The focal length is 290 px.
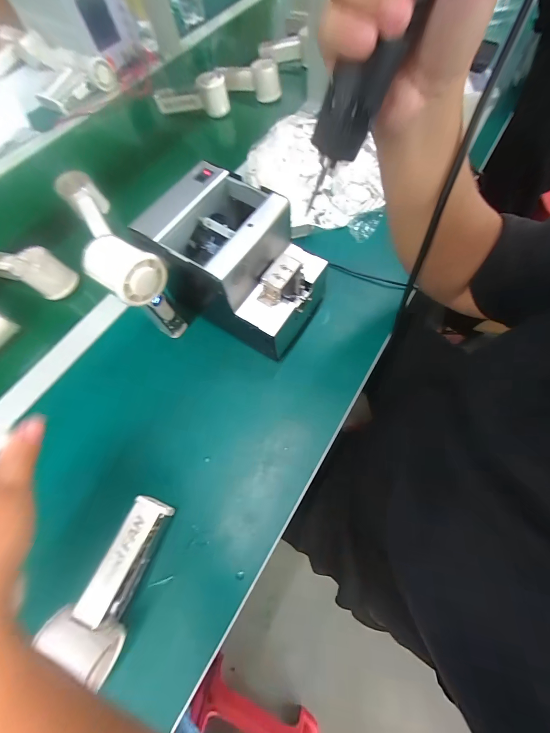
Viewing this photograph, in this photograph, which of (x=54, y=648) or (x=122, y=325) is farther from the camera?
(x=122, y=325)

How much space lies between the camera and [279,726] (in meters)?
0.751

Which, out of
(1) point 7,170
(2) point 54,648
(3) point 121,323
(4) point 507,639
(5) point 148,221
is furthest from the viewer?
(1) point 7,170

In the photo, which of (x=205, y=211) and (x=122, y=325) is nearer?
(x=205, y=211)

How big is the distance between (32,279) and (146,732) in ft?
1.613

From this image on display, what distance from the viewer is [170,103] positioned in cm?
59.2

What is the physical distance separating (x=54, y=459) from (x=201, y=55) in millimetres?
1177

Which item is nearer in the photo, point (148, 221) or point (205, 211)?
point (205, 211)

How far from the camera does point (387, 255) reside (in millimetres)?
437

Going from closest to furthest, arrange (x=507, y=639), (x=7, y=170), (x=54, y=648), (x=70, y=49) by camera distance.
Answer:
1. (x=507, y=639)
2. (x=54, y=648)
3. (x=7, y=170)
4. (x=70, y=49)

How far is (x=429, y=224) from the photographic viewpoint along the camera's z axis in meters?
0.251

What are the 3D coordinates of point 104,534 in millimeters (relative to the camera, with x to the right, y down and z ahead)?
(-178, 174, 340)

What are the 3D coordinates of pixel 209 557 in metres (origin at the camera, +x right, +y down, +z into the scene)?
(-0.067, 0.199, 0.336)

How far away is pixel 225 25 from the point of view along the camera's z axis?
786 mm

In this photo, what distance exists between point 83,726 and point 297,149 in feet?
2.096

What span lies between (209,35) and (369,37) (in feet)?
3.576

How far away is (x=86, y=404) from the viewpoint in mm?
375

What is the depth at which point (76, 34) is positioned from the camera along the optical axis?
2.006ft

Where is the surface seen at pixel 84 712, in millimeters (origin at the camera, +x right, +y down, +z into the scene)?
(-106, 193, 191)

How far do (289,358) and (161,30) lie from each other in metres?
0.907

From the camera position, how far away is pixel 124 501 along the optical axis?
0.357 m

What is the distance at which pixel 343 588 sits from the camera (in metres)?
0.423

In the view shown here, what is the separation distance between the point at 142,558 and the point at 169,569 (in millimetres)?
36
